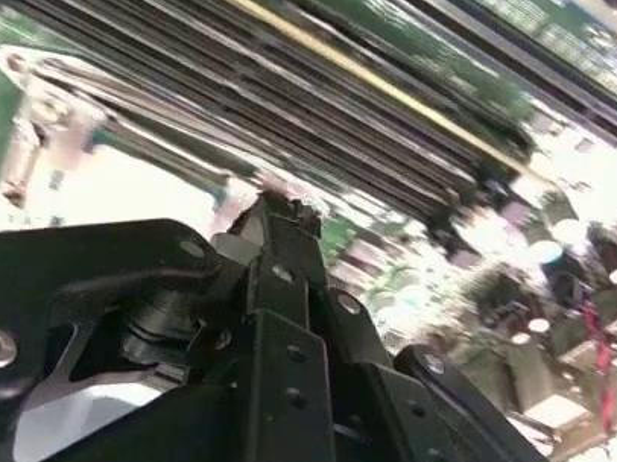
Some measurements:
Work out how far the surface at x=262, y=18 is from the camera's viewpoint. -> 5.9 in
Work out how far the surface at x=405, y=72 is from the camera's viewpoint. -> 6.3 in
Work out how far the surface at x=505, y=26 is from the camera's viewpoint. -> 5.8 in
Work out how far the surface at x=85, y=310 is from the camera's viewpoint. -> 3.5 in
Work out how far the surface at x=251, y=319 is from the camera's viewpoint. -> 3.8 in
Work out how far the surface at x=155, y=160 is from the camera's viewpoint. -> 6.7 in
